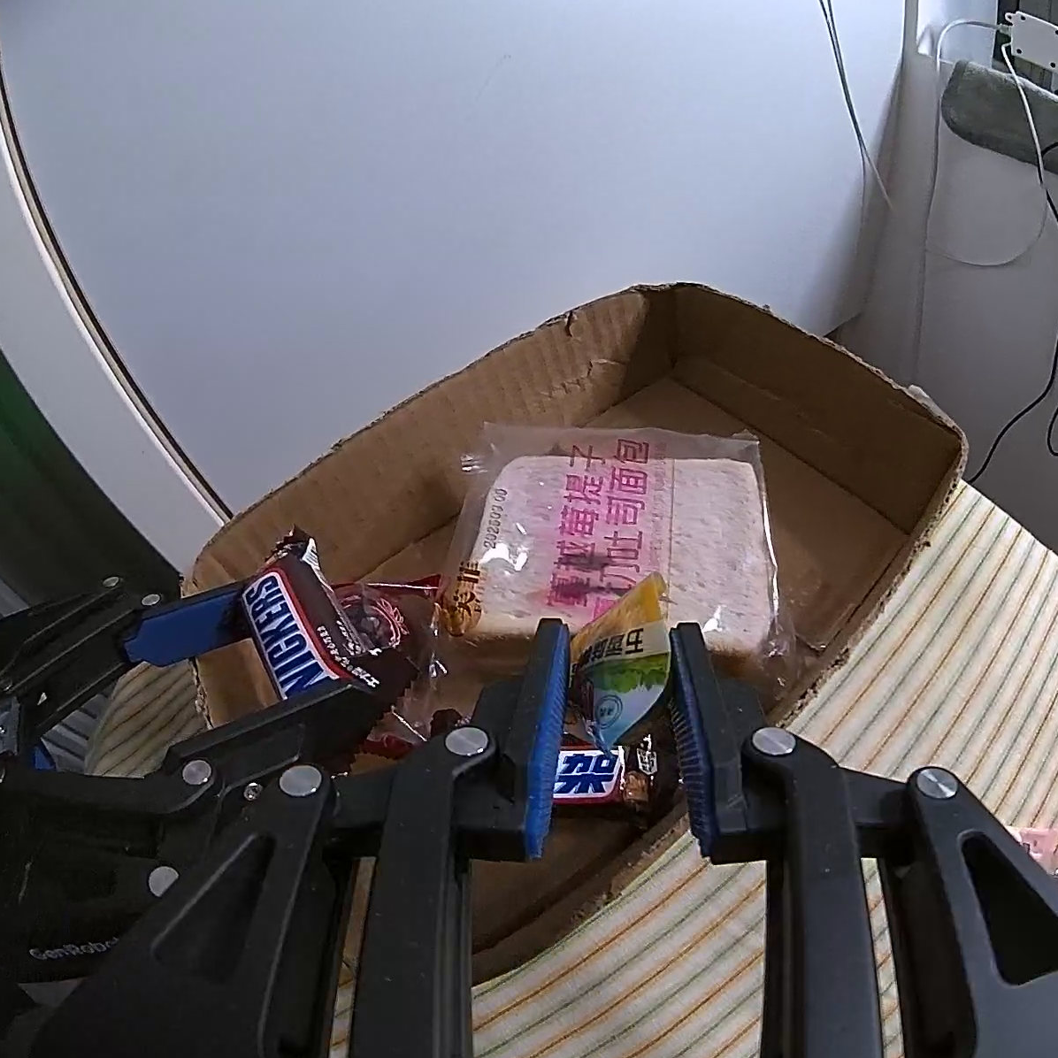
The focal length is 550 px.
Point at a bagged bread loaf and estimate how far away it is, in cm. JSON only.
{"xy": [571, 514], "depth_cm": 18.6}
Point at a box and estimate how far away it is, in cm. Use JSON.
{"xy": [861, 458], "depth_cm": 21.7}
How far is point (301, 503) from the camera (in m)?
0.18
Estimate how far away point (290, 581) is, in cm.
12.8
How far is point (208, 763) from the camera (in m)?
0.08
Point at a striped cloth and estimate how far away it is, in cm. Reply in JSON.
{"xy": [998, 670], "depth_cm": 17.1}
